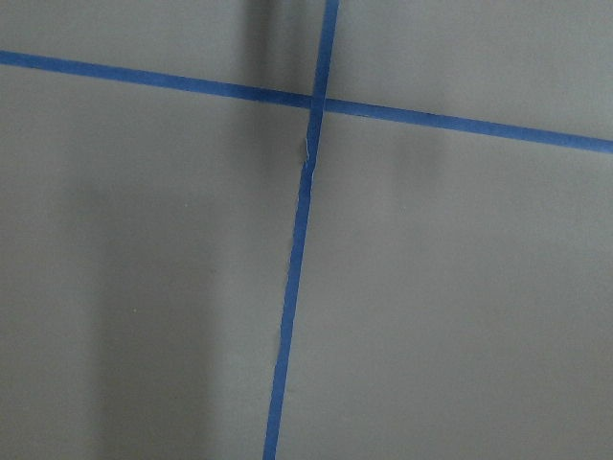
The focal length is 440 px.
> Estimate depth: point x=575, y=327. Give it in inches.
approx. 14.0in
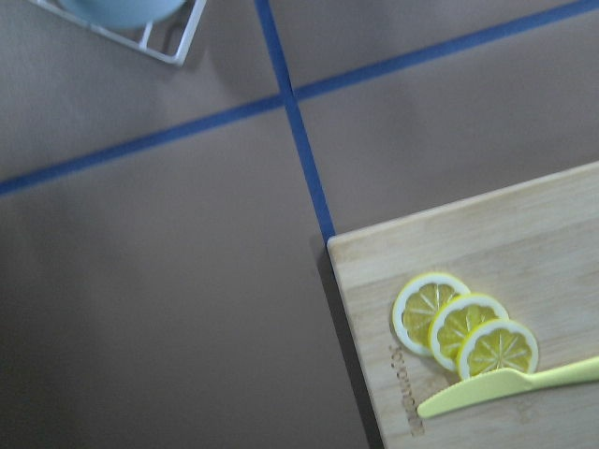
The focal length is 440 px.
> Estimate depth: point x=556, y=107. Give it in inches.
approx. 12.6in
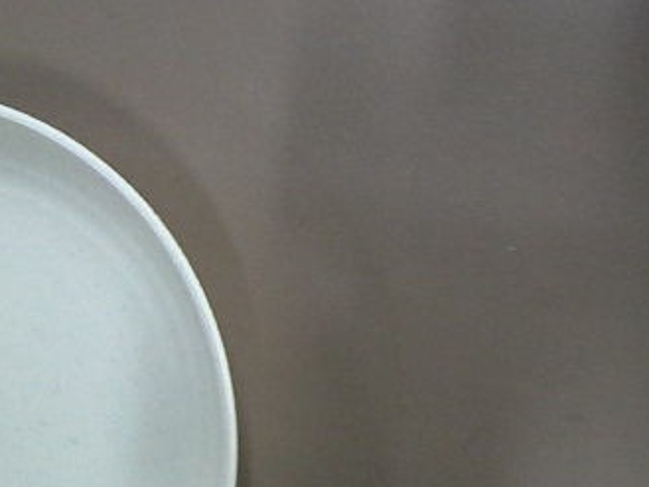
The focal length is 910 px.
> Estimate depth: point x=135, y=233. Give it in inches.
approx. 11.2in
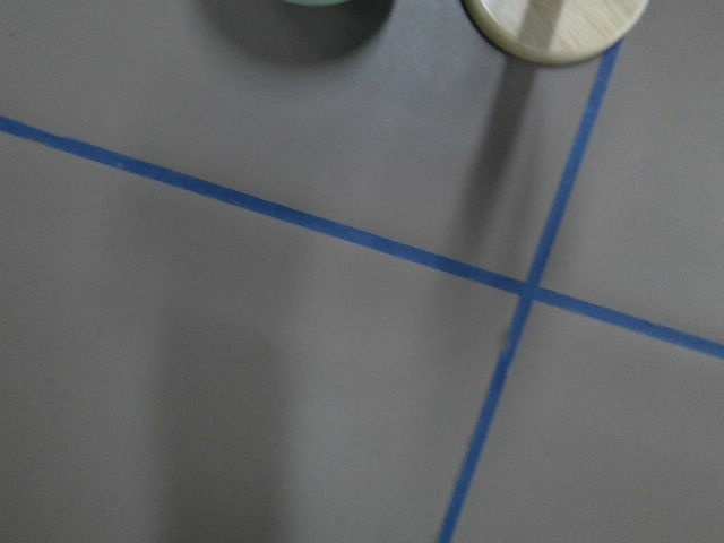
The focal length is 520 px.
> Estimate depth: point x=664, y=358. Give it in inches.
approx. 14.2in
